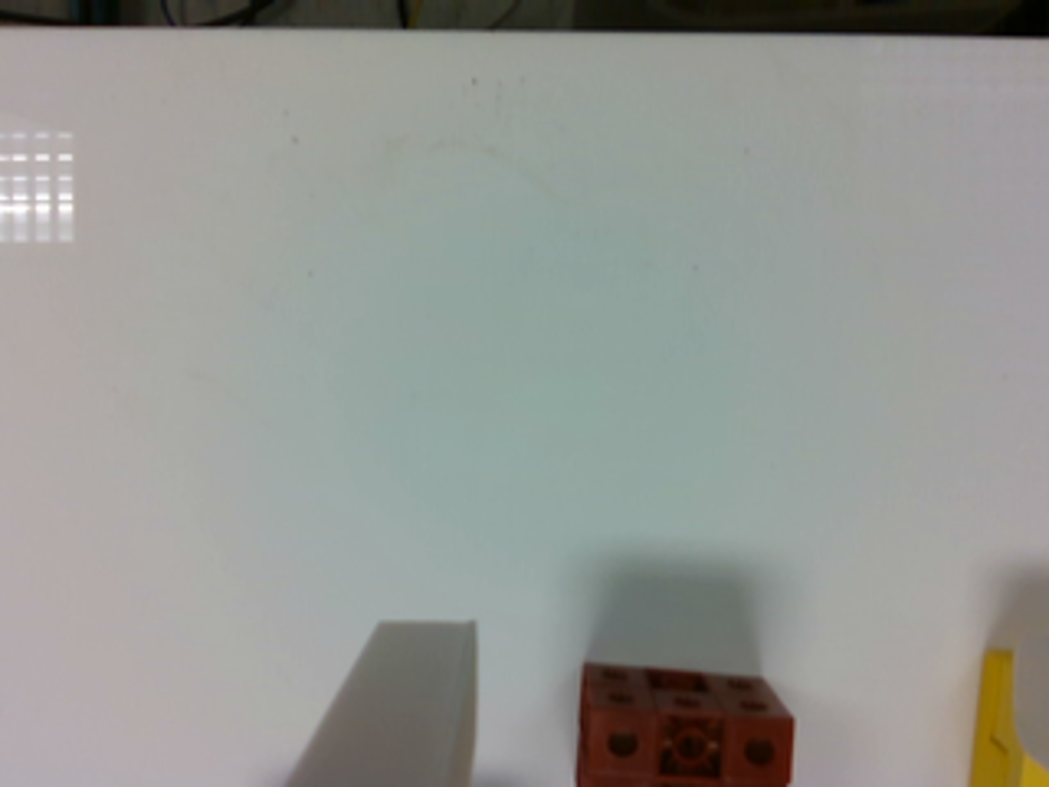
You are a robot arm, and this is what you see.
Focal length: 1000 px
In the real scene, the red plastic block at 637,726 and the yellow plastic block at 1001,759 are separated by 11.4 cm, point to point.
